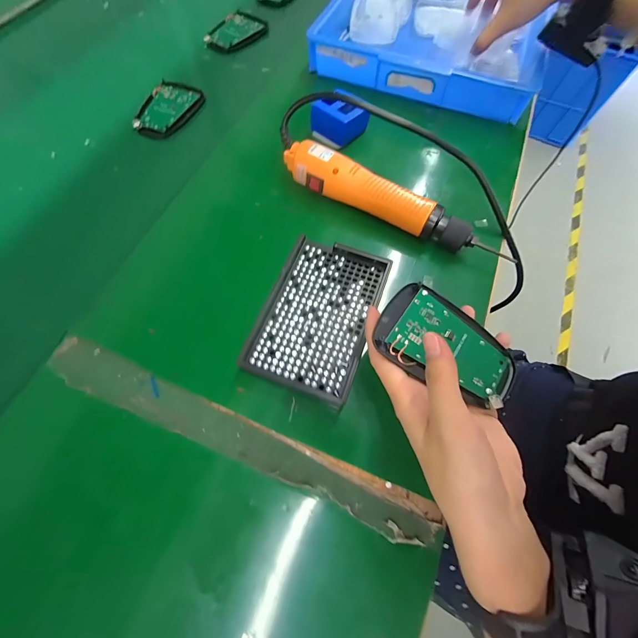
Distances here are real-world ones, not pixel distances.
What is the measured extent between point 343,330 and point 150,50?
0.50 metres

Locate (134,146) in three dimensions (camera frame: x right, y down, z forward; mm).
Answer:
(-224, -210, 375)

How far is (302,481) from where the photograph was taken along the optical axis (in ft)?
0.73

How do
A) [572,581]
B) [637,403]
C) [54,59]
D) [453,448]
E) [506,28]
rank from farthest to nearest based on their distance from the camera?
[54,59] → [506,28] → [637,403] → [572,581] → [453,448]

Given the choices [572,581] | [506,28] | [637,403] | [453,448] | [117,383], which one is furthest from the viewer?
[506,28]

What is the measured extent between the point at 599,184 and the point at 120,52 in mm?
1754

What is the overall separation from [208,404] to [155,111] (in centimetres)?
37.4

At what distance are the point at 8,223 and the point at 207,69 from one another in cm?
32.3

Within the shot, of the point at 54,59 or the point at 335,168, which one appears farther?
the point at 54,59

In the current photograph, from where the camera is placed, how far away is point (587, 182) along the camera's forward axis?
1.33 meters

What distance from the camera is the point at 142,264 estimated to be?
1.295ft

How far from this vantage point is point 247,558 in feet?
0.67

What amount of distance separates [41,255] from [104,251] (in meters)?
0.06

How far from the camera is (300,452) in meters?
0.24

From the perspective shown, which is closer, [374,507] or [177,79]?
[374,507]

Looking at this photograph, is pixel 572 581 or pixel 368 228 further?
pixel 368 228

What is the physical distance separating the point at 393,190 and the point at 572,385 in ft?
1.03

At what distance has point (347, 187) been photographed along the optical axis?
0.31 m

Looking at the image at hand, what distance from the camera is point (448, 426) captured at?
0.16 m

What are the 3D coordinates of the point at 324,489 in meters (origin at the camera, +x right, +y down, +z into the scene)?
(0.004, 0.123, 0.224)

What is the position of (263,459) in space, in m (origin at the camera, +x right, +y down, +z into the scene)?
(-0.041, 0.105, 0.231)

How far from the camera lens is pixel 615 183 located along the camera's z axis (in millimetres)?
1329

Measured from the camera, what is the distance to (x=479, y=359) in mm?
212
